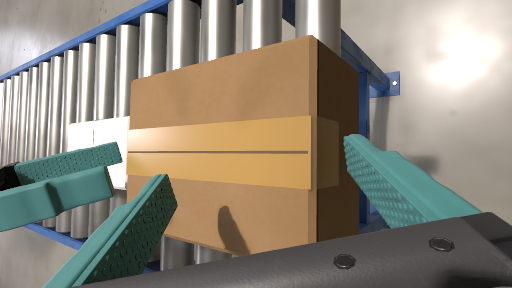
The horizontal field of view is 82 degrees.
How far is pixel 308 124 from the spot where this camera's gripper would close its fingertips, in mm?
46

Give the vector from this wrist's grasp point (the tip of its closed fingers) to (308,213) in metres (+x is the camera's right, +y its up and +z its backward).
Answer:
(0.033, -0.027, -0.005)

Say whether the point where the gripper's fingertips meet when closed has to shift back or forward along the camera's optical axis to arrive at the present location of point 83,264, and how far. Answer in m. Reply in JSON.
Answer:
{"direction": "back", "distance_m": 0.080}

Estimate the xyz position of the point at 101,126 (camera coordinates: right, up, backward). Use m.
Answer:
(-0.228, 0.026, -0.433)

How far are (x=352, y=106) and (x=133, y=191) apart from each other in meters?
0.233

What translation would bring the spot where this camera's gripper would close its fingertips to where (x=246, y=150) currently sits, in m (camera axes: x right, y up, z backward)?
(-0.008, 0.013, -0.036)

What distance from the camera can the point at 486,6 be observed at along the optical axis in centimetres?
84.6

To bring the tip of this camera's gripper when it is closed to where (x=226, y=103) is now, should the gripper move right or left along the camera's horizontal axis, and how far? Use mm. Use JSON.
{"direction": "left", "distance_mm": 25}

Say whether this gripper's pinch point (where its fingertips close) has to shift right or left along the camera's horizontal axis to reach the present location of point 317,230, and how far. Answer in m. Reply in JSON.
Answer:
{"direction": "right", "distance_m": 0.039}

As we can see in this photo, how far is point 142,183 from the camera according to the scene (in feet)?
0.979

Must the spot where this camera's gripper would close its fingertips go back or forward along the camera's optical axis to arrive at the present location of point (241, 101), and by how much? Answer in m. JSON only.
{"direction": "forward", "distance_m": 0.042}

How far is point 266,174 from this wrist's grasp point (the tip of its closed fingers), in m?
0.026

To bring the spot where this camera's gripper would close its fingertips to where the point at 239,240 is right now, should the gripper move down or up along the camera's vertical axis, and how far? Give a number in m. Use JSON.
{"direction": "down", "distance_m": 0.055}

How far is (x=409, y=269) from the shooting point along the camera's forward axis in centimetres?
5.8

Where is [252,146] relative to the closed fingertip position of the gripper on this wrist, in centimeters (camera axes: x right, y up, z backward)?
(-0.3, 1.6, -3.3)

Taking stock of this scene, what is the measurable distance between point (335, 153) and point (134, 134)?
21.0 cm

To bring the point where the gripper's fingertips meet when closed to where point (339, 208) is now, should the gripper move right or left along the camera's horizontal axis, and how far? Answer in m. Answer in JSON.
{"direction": "right", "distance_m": 0.063}

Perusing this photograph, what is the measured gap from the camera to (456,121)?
2.871 feet

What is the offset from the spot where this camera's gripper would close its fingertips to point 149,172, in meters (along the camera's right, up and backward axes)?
(-0.107, -0.010, -0.107)

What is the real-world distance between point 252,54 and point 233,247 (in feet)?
0.486
